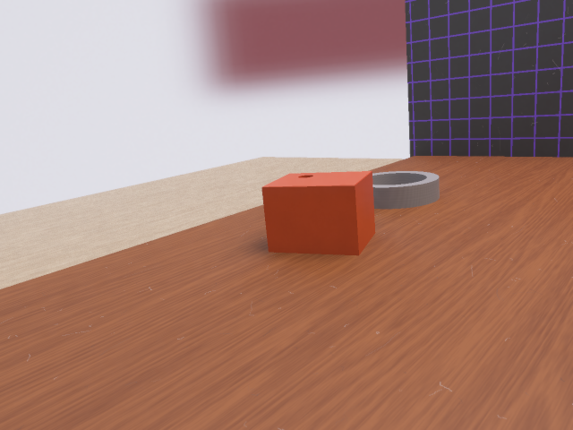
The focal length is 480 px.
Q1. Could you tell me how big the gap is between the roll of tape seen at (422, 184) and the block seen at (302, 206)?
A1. Around 0.090 m.

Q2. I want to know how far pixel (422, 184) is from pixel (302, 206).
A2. Around 0.187 m.

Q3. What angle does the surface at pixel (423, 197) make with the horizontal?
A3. Around 90 degrees.

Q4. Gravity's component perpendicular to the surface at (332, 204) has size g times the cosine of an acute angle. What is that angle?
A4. Around 90 degrees.

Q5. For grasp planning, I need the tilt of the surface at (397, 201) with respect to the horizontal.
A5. Around 90 degrees.

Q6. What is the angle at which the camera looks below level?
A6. Around 14 degrees.

